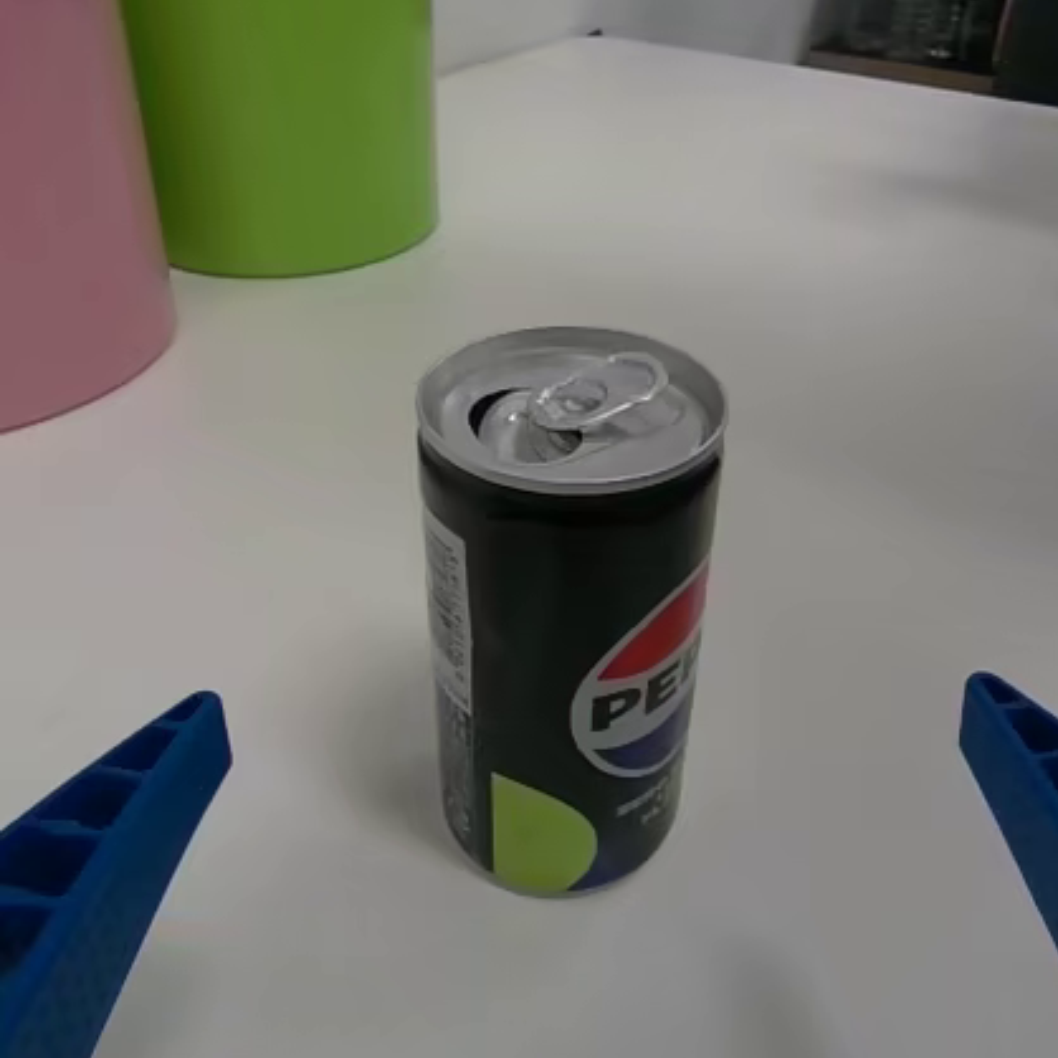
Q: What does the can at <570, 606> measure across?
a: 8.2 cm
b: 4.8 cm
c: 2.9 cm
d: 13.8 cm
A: b: 4.8 cm
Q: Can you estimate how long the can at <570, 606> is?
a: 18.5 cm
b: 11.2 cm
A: b: 11.2 cm
